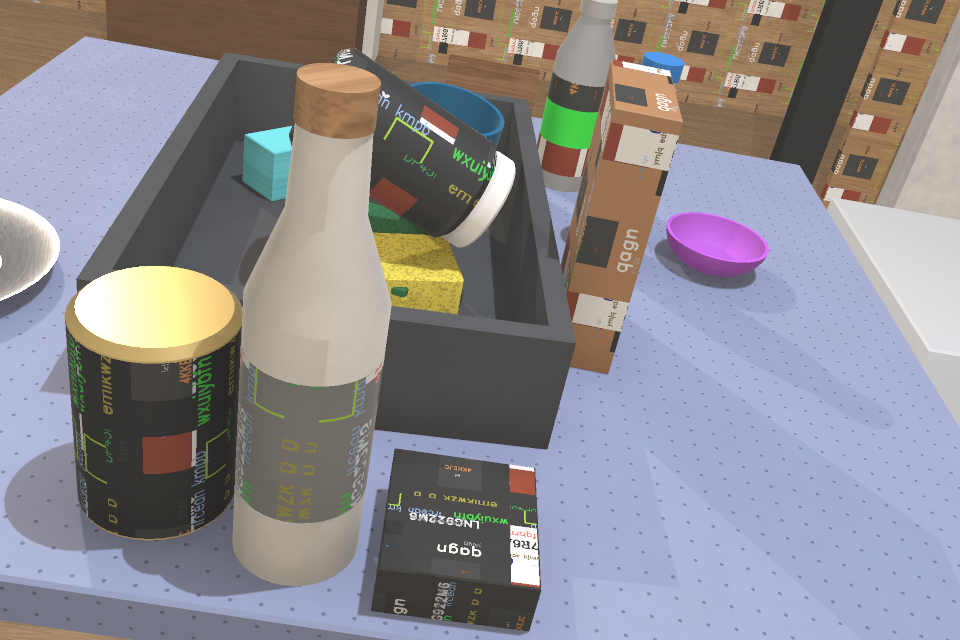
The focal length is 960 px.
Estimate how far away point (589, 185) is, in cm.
59.6
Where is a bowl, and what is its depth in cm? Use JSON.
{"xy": [715, 243], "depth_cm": 81.2}
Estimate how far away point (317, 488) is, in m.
0.410
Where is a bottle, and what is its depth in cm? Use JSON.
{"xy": [313, 344], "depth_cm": 36.8}
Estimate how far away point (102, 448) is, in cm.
41.6
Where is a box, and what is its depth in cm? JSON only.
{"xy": [617, 205], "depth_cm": 56.7}
